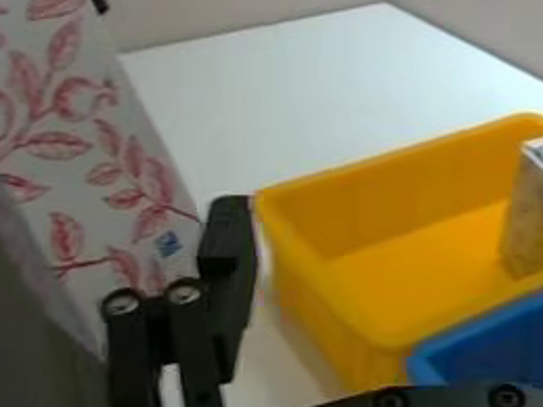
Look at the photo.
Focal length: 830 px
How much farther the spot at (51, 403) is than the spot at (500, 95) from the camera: 39.7 cm.
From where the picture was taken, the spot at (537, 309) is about 39.7 cm away.
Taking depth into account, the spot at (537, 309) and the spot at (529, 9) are 49.4 cm apart.
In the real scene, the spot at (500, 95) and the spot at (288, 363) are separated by 41.3 cm, point to point.
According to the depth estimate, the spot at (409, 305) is 53.2 cm from the camera.
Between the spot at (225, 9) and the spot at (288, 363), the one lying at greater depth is the spot at (225, 9).
